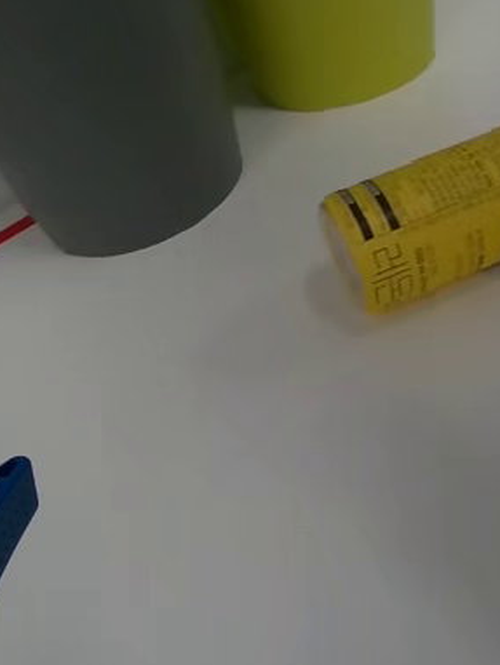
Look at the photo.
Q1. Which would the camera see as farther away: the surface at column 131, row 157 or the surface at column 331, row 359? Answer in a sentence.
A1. The surface at column 131, row 157 is the more distant one.

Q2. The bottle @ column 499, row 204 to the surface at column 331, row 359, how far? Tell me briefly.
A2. approx 109 mm

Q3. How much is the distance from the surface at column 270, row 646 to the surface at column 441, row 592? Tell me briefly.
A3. Looks like 63 mm.

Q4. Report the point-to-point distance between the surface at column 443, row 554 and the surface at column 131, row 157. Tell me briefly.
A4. Around 285 mm.

